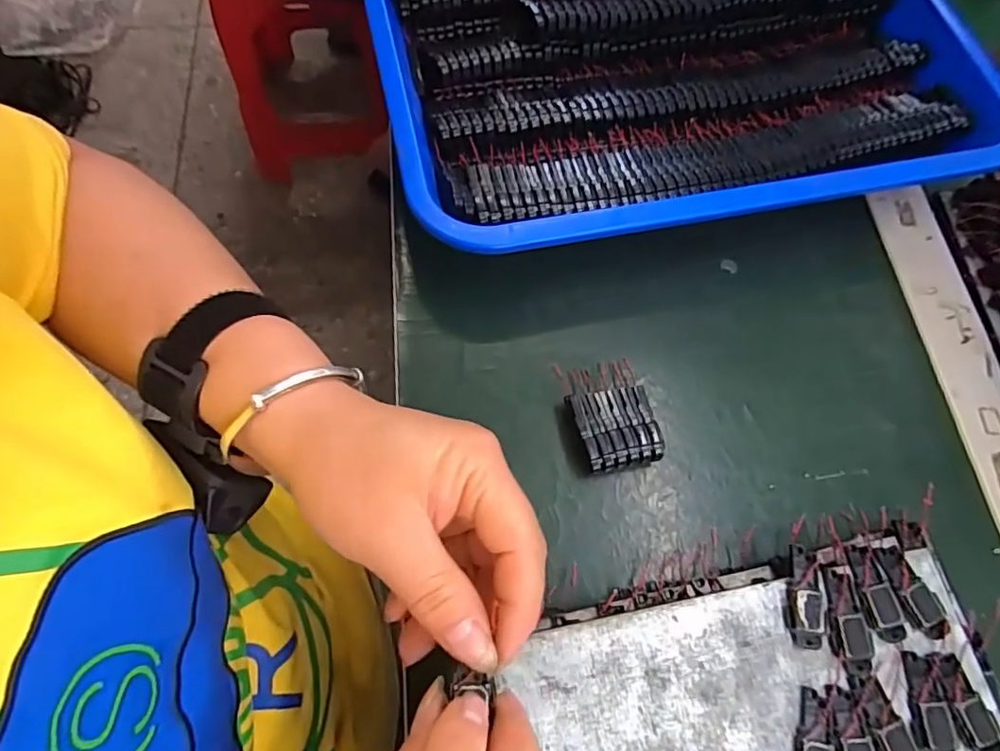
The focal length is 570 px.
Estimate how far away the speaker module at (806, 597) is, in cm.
23.6
